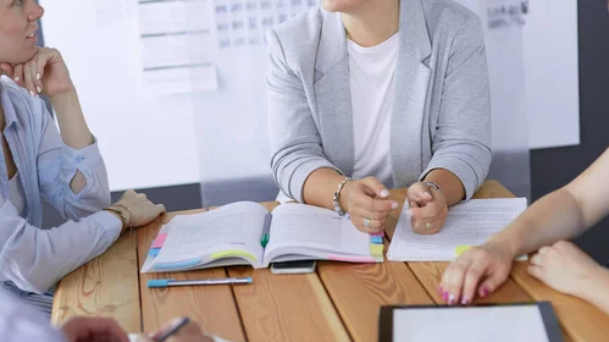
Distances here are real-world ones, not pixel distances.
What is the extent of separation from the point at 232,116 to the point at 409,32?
3.23ft

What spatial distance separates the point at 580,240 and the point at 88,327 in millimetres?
2576

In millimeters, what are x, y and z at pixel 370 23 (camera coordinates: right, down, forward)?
(165, -369, 2185)

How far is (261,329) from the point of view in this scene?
1372 mm

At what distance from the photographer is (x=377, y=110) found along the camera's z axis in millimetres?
2229

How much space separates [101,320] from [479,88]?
124 centimetres

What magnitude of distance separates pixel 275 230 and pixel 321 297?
10.8 inches

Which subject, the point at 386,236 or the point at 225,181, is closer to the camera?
the point at 386,236

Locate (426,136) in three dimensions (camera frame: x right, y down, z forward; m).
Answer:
(0.31, -0.09, 2.19)

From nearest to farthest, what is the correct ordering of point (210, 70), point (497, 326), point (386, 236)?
point (497, 326) < point (386, 236) < point (210, 70)

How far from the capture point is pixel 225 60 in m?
2.96

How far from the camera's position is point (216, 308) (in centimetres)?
146

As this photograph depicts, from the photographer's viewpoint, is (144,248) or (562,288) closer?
(562,288)

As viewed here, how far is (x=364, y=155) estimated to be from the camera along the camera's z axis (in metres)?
2.27

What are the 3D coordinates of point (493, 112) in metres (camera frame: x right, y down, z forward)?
(0.67, -0.21, 3.10)

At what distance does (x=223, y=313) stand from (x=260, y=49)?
65.7 inches

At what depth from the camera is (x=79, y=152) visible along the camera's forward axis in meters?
1.99

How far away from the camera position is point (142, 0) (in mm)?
2986

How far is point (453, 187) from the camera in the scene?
6.13 ft

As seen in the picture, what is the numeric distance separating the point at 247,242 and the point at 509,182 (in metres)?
1.75

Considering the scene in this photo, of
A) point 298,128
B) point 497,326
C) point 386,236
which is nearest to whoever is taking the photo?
point 497,326

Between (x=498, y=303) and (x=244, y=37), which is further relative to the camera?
(x=244, y=37)

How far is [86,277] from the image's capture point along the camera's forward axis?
5.44ft
